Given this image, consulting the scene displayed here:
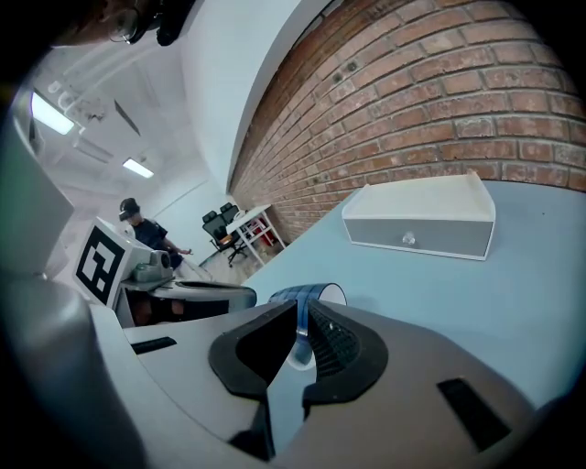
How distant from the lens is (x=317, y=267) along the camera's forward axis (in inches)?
11.44

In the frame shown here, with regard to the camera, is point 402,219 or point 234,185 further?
point 234,185

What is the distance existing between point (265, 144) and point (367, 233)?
1.004m

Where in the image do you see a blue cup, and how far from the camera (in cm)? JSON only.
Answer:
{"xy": [301, 296], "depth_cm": 14.6}

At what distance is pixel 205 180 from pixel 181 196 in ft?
2.553

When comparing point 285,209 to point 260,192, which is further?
point 260,192

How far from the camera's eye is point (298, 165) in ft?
2.594

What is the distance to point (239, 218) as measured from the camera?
1954 millimetres

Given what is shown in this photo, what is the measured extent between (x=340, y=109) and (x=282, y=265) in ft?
1.909

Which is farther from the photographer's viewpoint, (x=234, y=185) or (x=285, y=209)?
(x=234, y=185)

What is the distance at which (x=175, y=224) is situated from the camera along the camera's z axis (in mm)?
2993

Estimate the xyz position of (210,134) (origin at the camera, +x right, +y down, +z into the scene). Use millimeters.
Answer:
(-1134, -1257, 1358)

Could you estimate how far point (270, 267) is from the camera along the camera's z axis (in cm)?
38.3

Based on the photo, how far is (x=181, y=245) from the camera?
311.6 centimetres

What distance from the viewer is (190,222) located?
10.478 feet

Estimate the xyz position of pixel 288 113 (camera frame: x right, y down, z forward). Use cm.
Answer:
(-5.4, -61.6, 57.9)

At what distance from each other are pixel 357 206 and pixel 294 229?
1233 mm

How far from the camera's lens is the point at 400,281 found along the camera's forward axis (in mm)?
167
